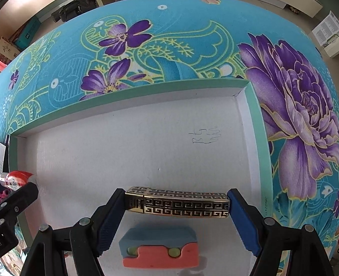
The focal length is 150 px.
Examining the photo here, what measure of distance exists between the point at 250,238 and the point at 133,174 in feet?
0.350

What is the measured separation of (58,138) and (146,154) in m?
0.108

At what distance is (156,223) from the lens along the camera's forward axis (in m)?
0.125

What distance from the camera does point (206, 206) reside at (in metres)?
0.099

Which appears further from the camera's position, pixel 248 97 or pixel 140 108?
pixel 140 108

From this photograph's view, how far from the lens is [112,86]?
14.8cm

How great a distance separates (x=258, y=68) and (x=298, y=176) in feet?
0.426

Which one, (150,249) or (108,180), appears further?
(108,180)

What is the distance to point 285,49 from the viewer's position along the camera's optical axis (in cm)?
14.1

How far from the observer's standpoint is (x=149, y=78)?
146 mm

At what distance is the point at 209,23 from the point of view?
149 mm

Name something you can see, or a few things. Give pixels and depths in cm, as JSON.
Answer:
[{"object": "blue-and-coral block", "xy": [159, 249], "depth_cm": 10.2}, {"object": "box", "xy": [257, 138], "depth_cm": 11.4}, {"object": "patterned lighter", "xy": [177, 205], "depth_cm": 10.1}]

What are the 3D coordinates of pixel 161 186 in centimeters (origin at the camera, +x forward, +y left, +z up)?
(13.0, 0.7, -4.2)

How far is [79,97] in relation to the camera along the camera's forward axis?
149 millimetres

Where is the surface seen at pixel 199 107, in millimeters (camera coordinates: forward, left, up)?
(138, -27, 28)

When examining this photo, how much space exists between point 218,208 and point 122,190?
71 mm

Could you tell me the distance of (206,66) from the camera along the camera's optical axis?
14.3cm
